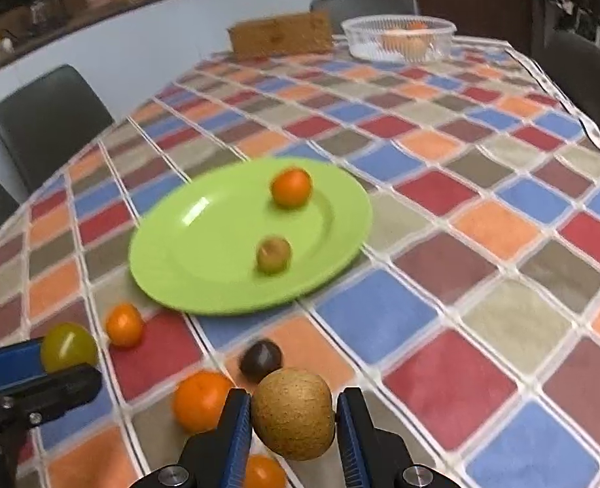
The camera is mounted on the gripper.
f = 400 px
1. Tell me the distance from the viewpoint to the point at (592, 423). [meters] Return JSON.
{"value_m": 0.184}
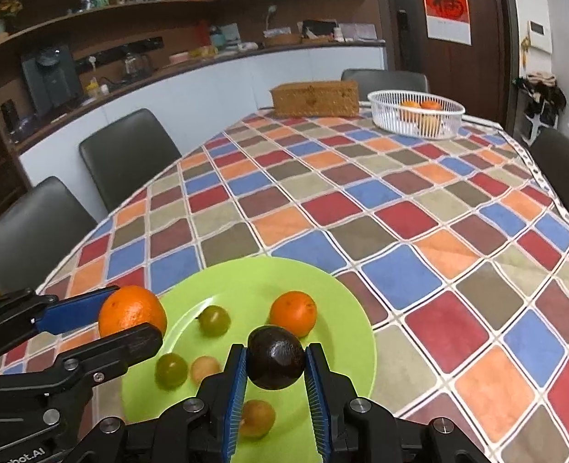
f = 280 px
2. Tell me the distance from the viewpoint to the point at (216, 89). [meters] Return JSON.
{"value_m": 1.466}
